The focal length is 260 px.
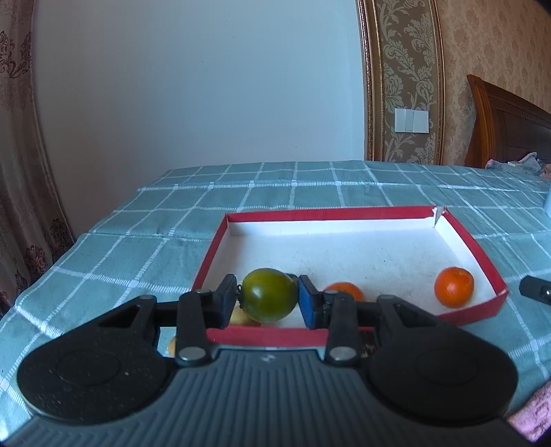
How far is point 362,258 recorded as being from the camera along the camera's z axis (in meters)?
0.296

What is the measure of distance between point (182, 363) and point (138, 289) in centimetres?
25.8

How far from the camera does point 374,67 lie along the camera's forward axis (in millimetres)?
710

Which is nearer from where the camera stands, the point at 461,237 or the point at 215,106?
the point at 461,237

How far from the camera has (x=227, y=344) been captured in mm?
201

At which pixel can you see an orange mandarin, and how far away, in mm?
(454, 286), 194 mm

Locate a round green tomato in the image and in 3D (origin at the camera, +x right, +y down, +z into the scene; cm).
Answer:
[269, 294], at (0.1, 4.1, 13.5)

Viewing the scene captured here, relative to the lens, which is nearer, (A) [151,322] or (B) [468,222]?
(A) [151,322]

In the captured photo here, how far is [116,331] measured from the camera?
0.062 meters

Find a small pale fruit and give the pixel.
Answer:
[241, 316]

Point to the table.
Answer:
[145,226]

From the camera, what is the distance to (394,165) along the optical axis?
0.620 meters

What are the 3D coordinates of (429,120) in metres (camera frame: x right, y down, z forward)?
(0.647, -0.391, 0.826)

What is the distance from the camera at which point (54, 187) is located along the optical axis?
0.767m

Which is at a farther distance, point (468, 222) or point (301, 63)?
point (301, 63)

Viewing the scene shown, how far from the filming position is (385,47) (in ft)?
2.251

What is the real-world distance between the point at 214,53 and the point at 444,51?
96.8cm

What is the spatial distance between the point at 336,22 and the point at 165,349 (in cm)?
97.7

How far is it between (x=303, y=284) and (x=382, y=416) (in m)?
0.091

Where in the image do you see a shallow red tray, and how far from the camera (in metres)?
[475, 244], 0.239 metres

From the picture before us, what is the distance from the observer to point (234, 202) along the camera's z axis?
0.478 m

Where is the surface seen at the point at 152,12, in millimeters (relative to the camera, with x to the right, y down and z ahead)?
(-401, -713, 605)
